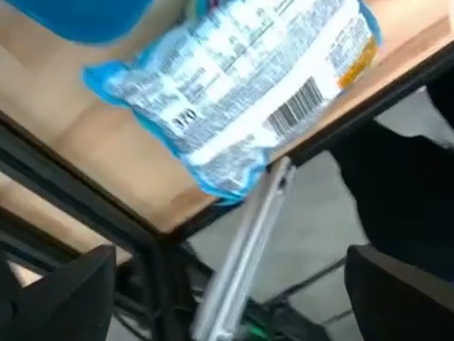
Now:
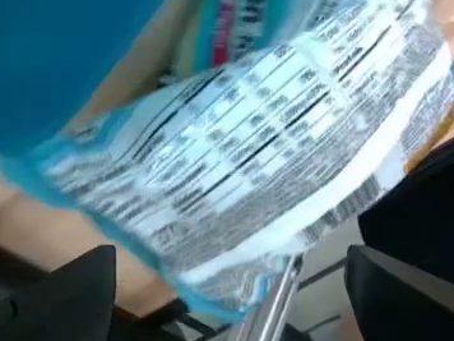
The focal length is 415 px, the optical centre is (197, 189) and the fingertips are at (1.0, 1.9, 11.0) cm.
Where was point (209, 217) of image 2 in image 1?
[208, 105]
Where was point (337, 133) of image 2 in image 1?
[282, 48]
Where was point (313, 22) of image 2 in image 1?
out of view
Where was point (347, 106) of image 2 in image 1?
[286, 31]
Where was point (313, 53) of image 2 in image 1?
out of view
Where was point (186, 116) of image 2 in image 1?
[192, 41]
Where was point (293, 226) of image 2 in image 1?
[262, 115]
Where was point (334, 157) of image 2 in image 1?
[282, 64]
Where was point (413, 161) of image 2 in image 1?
[345, 79]
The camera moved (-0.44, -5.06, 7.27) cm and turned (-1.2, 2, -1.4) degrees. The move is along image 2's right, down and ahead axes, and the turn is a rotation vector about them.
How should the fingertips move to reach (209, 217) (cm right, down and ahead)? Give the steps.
In image 1: (208, 105)
Lens distortion: small
With the camera's turn undone = (208, 105) rotated by (1.2, -2, 1.4) degrees = (196, 96)
Parallax in y = 96 − 217 = -121 px
Pixels from centre = 96 − 189 = -93 px
Depth = (focal length × move down − pixels from centre × move ahead) ÷ parallax = (415 × (-5.06) − (-93) × 7.27) ÷ (-121) = (-2099.9 − (-676.11)) ÷ (-121) = -1423.79 ÷ (-121) = 11.8 cm
Right of the camera = (x − centre x) × depth ÷ focal length = (209 − 197) × 11.8 ÷ 415 = 0.3 cm
Down from the camera = (y − centre y) × depth ÷ focal length = (217 − 189) × 11.8 ÷ 415 = 0.8 cm
From the fingertips = (right, down, depth) − fingertips = (0.3, 0.8, 11.8) − (1.0, 1.9, 11.0) = (-0.7, -1.1, 0.8) cm
Would closing now pinch that exact spot? maybe
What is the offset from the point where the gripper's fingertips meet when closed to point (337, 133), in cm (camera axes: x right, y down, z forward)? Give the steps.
In image 1: (282, 48)
Lens distortion: small
With the camera's turn undone = (282, 48) rotated by (1.2, -2, 1.4) degrees = (271, 41)
Parallax in y = 41 − 133 = -92 px
Pixels from centre = 41 − 189 = -148 px
Depth = (focal length × move down − pixels from centre × move ahead) ÷ parallax = (415 × (-5.06) − (-148) × 7.27) ÷ (-92) = (-2099.9 − (-1075.96)) ÷ (-92) = -1023.94 ÷ (-92) = 11.1 cm
Right of the camera = (x − centre x) × depth ÷ focal length = (337 − 197) × 11.1 ÷ 415 = 3.7 cm
Down from the camera = (y − centre y) × depth ÷ focal length = (133 − 189) × 11.1 ÷ 415 = -1.5 cm
From the fingertips = (right, down, depth) − fingertips = (3.7, -1.5, 11.1) − (1.0, 1.9, 11.0) = (2.7, -3.4, 0.1) cm
Would closing now pinch that exact spot? no
